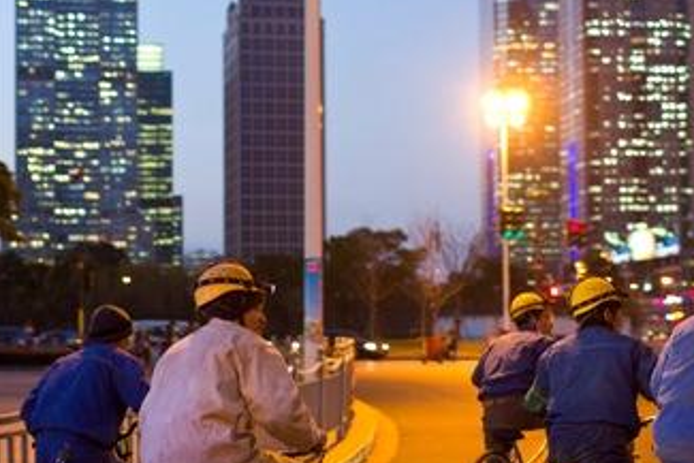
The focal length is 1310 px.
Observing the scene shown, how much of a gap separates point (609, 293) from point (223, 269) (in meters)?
2.29

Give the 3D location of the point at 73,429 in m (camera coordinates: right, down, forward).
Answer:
(-1.45, 1.05, 6.84)

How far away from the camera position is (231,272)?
566cm

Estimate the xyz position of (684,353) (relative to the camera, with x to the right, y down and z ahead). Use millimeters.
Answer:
(1505, 550, 6031)

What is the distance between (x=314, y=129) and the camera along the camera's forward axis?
19.3m

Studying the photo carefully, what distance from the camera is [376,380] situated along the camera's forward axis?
3553 cm

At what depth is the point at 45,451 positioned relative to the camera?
22.5 feet

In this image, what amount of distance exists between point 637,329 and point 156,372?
6141cm

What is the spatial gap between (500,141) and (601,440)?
31100 mm

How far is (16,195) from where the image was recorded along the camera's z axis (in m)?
32.3

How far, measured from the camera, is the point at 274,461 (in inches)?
221

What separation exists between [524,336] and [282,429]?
452cm

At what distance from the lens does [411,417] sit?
22.6m

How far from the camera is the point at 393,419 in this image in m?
22.1

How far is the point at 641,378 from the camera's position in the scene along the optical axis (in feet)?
22.4

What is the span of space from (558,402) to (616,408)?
31cm

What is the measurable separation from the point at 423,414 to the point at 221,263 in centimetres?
1750

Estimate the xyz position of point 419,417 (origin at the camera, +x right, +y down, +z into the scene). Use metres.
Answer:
(1.24, 3.19, 22.57)
